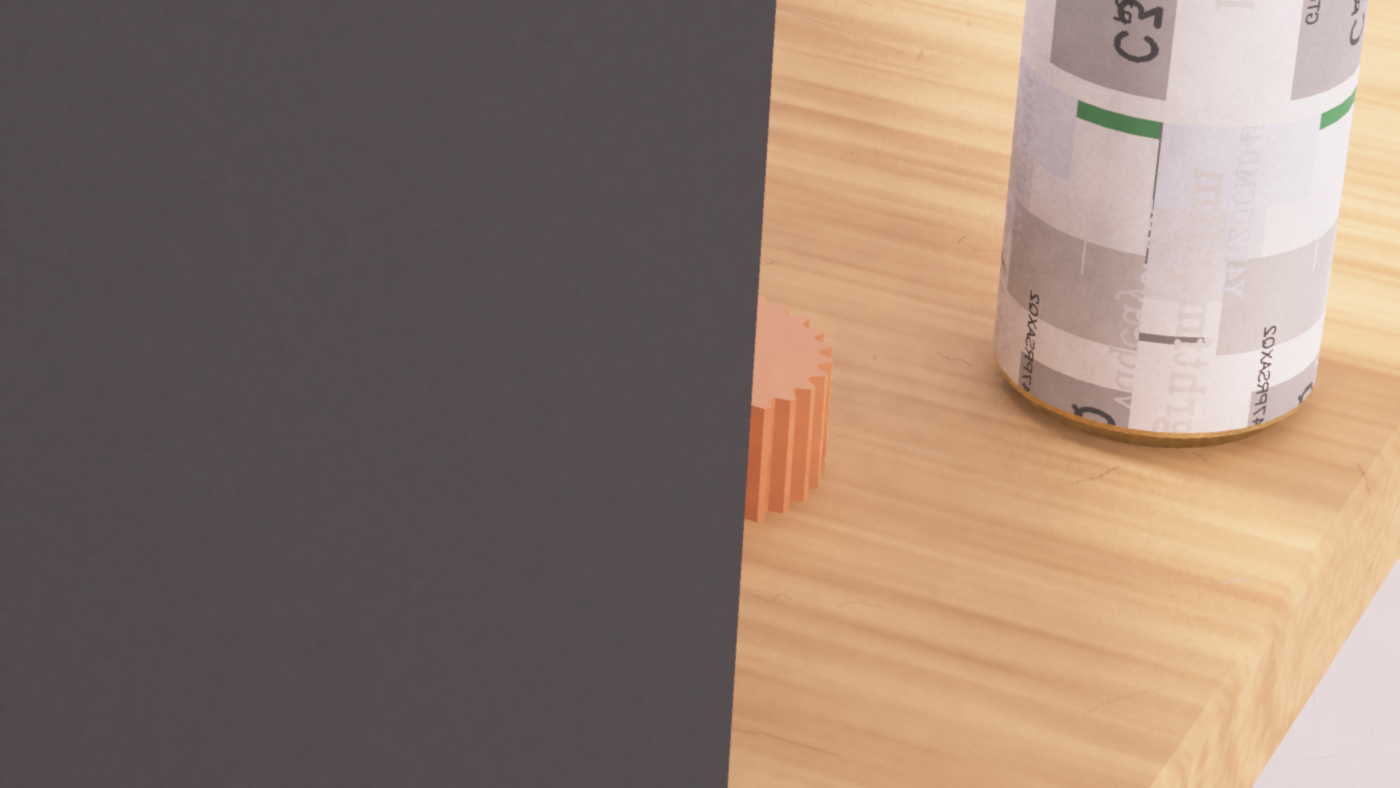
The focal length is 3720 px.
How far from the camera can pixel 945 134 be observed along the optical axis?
2.310 feet

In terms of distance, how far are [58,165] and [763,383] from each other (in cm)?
25.1

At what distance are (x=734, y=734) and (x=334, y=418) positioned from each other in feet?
0.61

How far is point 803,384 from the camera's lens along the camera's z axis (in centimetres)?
56.8

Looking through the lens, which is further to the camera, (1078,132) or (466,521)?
(1078,132)

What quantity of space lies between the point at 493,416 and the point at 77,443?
38 millimetres

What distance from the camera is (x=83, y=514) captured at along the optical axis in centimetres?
34.2

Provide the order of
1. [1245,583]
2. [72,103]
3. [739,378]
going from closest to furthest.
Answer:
[72,103]
[739,378]
[1245,583]

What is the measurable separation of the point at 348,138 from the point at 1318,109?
27.6 cm

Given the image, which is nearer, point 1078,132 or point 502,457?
point 502,457

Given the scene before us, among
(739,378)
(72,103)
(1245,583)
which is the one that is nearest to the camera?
(72,103)

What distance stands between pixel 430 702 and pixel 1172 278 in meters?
0.25

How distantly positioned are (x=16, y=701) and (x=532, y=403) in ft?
0.19

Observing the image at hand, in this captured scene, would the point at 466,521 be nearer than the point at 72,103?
No

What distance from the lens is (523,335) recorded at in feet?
1.11

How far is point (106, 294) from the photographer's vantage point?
33.2cm

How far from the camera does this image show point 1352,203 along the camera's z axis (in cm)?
68.5

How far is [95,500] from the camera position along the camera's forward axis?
34.2cm

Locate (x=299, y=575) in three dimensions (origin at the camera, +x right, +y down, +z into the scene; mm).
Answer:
(-37, 17, 348)

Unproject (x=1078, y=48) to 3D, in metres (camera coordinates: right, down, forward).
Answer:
(0.058, -0.053, 0.570)

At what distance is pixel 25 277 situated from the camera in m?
0.33

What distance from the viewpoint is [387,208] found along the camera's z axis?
33.2 centimetres

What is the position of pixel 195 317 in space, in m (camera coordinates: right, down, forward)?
(-0.045, -0.007, 0.334)
